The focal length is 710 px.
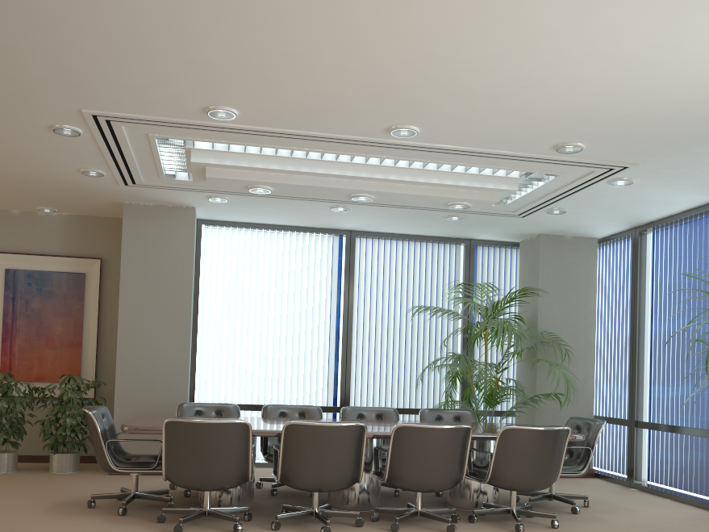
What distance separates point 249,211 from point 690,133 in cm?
477

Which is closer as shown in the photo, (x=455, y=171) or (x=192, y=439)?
(x=192, y=439)

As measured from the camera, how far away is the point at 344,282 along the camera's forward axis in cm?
913

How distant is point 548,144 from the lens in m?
5.67

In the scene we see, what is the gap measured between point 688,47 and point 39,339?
7.50 m

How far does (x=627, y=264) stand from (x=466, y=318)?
2.11 meters

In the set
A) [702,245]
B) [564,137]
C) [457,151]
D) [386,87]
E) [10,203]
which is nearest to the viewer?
[386,87]

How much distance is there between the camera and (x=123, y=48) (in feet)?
13.9

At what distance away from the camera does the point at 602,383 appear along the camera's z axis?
9.11 m

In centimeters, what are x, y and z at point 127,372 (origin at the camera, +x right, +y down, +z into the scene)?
(-254, 118, 783)

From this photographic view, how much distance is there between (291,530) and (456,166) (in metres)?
3.44

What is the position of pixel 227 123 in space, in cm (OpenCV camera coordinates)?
(-94, -105, 543)

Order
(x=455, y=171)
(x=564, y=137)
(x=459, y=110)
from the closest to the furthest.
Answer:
(x=459, y=110)
(x=564, y=137)
(x=455, y=171)

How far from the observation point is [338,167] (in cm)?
633

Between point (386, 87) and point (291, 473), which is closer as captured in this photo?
point (386, 87)

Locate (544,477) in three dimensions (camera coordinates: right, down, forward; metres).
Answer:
(1.54, 1.71, 5.62)

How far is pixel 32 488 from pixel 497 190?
5233 millimetres

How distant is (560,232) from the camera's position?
29.4ft

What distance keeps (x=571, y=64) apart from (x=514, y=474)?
3.09m

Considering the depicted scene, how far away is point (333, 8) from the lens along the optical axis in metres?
3.72

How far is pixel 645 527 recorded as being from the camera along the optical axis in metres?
5.85

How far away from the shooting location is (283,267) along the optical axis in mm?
9096

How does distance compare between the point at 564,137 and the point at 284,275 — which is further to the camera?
the point at 284,275
